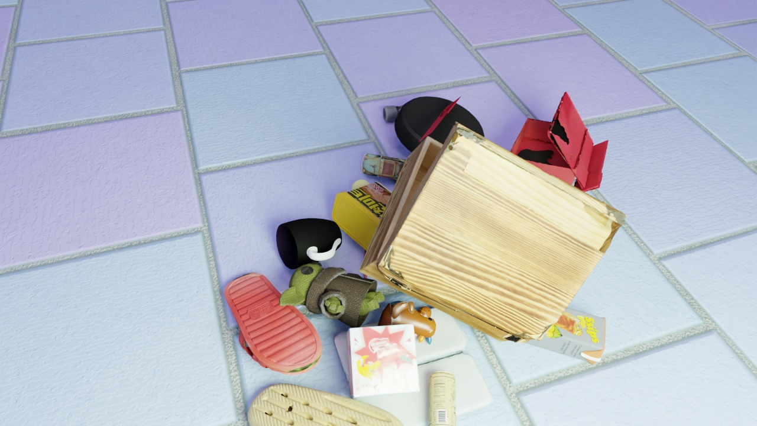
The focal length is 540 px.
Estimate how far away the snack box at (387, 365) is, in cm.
77.9
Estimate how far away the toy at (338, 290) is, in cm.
87.4
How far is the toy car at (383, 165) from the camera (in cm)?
113.8
